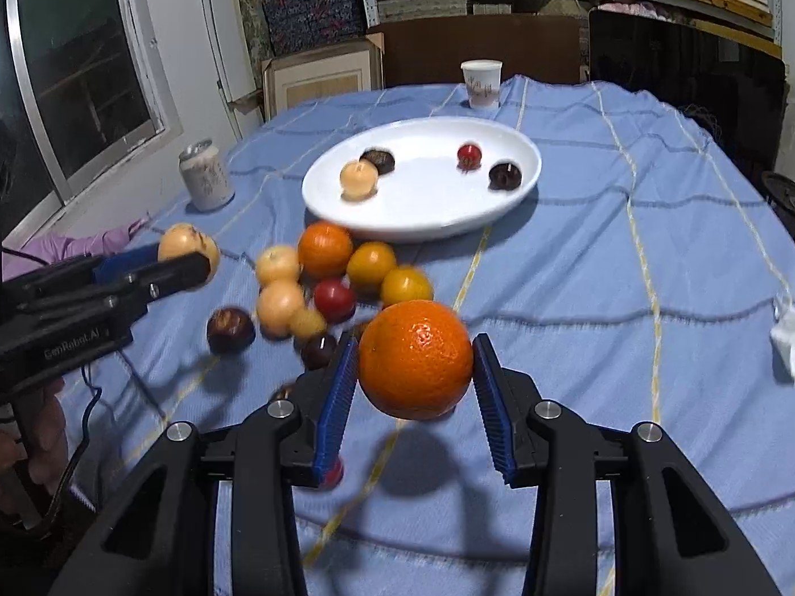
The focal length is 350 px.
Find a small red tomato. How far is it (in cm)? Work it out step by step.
Position in the image: (336, 302)
Opposite edges: (320, 282), (349, 317)
Span in pixels = sqrt((349 - 320)^2 + (317 - 282)^2) = 45 px
Real span ≈ 3.3 cm
Depth = focal length * real span / span in pixels = 350 * 3.3 / 45 = 25.7 cm
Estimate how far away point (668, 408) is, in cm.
15.7
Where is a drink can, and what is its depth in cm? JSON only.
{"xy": [203, 173], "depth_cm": 39.6}
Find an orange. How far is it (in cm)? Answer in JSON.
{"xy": [415, 348], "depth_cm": 10.8}
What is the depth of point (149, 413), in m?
0.19
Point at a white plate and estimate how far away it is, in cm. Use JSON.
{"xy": [428, 199], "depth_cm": 35.7}
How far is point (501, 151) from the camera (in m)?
0.40
